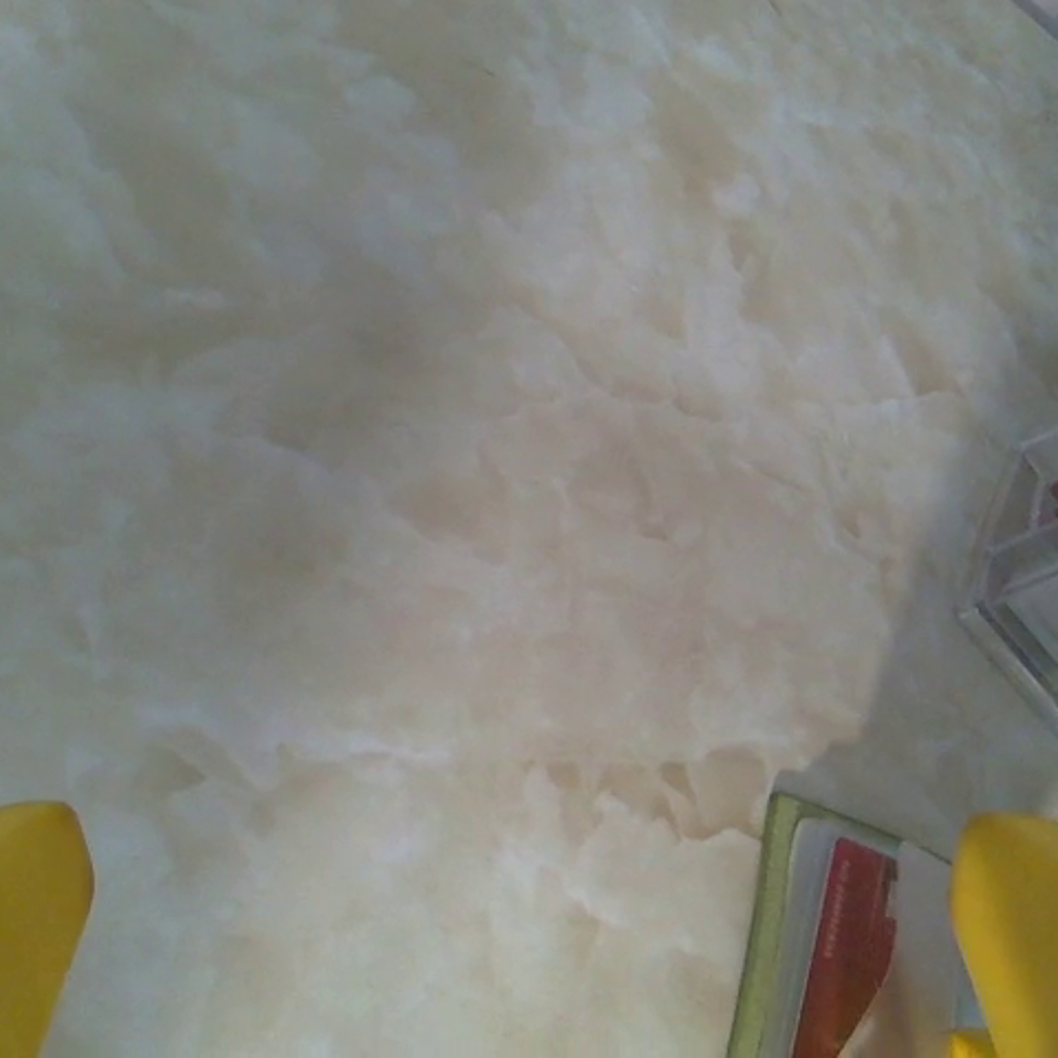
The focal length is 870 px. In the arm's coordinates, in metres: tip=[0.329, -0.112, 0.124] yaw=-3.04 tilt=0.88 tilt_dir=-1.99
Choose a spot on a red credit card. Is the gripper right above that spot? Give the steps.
Red credit card: pixel (851, 948)
Going straight down, the gripper lands at: (248, 816)
Error right in the picture ≈ 0.171 m
Error up in the picture ≈ -0.038 m
Picture right, in the arm's axes = (cos(yaw), sin(yaw)) = (cos(-3.04), sin(-3.04)) = (-0.995, -0.101)
Picture up, in the arm's axes = (-sin(yaw), cos(yaw)) = (0.101, -0.995)
Move = error right × picture right + error up × picture up = 0.171 × (-0.995, -0.101) + (-0.038) × (0.101, -0.995) = (-0.174, 0.021) m
Target = tip + move = (0.329, -0.112) + (-0.174, 0.021) = (0.155, -0.091) m
Distance to move = √((-0.174)² + 0.021²) = 0.175 m
Lined up (within 0.02 m)? 0.175 ≥ 0.02, so no
